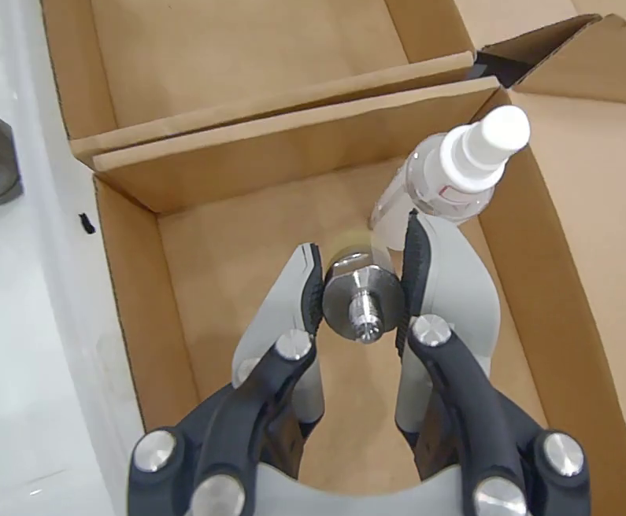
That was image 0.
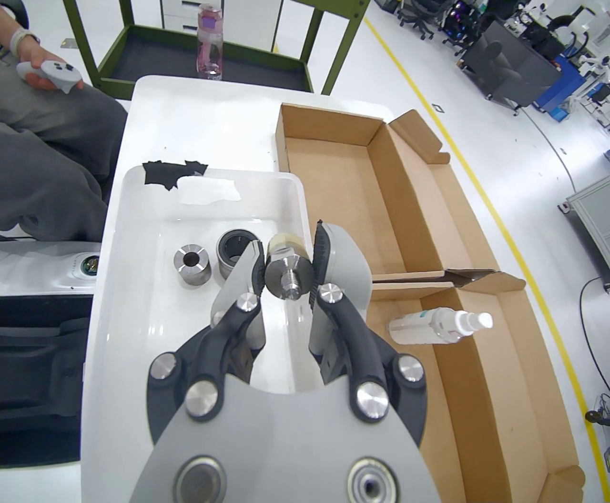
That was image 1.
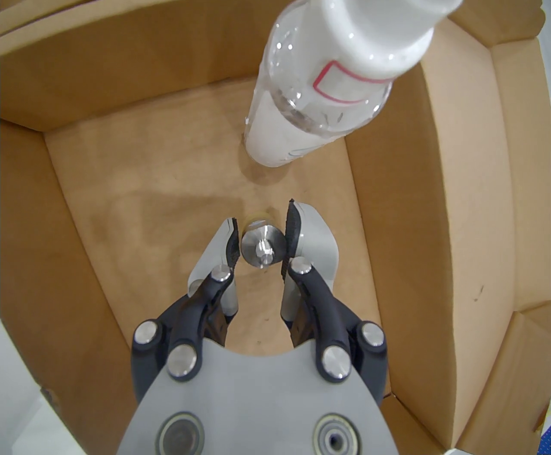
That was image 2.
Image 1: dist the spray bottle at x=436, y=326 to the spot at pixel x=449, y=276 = 0.106 meters
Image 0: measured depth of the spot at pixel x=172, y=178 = 0.208 meters
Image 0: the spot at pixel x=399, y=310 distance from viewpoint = 0.113 meters
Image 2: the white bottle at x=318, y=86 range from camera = 0.048 meters
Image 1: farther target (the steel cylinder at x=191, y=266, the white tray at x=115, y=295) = the steel cylinder
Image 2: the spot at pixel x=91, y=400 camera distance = 0.104 meters
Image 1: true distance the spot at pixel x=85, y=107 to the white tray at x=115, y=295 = 0.512 meters
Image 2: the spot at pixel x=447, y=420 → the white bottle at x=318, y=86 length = 0.238 meters
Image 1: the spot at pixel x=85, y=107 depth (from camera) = 0.471 meters
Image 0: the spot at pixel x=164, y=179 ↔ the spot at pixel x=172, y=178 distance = 0.004 meters
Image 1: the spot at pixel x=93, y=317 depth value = 0.192 meters
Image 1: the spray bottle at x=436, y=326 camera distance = 0.251 meters
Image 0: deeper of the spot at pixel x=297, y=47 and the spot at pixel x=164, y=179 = the spot at pixel x=297, y=47
